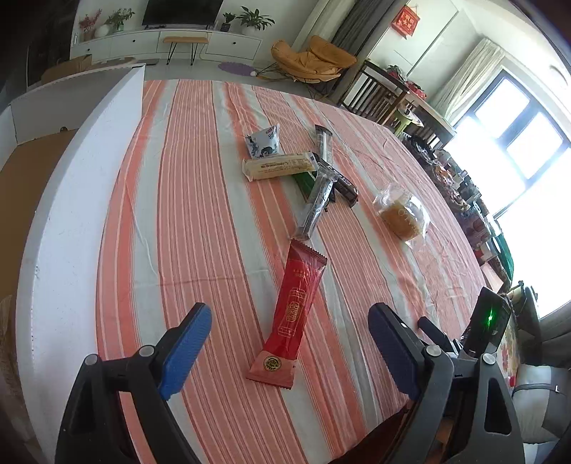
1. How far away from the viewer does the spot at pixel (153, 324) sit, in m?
0.152 m
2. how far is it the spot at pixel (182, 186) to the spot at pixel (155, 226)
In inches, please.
2.5 in
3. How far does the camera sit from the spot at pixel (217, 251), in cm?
21.1 cm
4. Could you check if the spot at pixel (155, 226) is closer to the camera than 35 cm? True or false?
True
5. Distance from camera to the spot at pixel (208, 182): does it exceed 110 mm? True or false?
True
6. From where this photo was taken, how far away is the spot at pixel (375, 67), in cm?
158.0 cm
